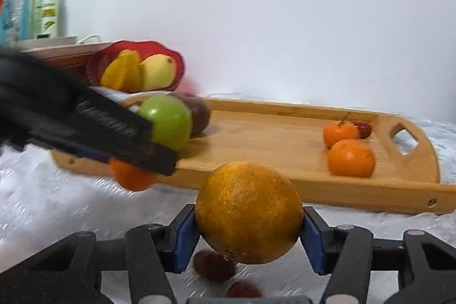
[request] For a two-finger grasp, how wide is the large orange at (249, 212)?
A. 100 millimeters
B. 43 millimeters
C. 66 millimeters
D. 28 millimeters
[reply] B
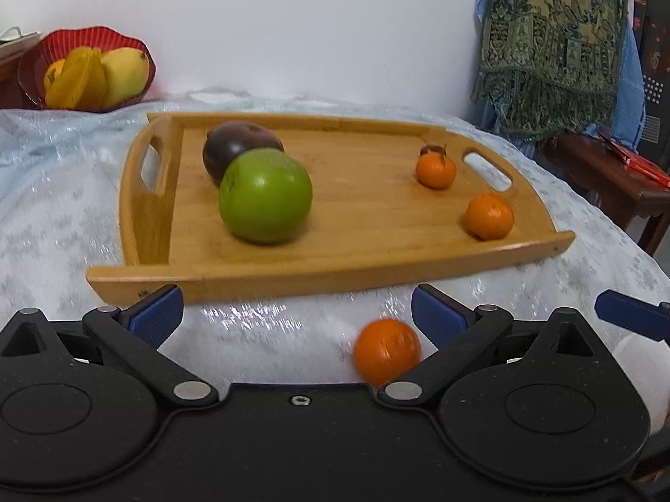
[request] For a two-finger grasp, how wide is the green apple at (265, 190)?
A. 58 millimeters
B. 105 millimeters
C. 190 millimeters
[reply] A
